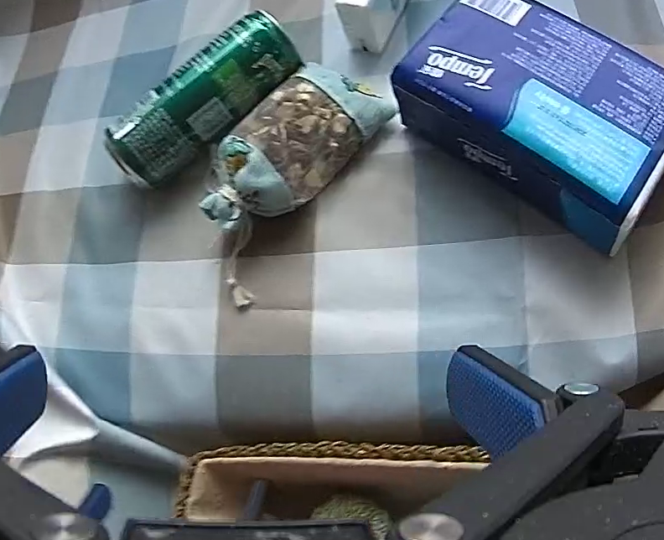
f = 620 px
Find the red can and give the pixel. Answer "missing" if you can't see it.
missing
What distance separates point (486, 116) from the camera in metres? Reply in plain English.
Judging by eye, point (486, 116) is 0.328 m from the camera.
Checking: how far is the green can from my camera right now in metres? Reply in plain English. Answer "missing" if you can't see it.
Looking through the camera, the green can is about 0.401 m away.
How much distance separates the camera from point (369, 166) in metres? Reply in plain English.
The distance from the camera to point (369, 166) is 0.403 m.
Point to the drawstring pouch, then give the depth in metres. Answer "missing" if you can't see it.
(295, 149), 0.388 m
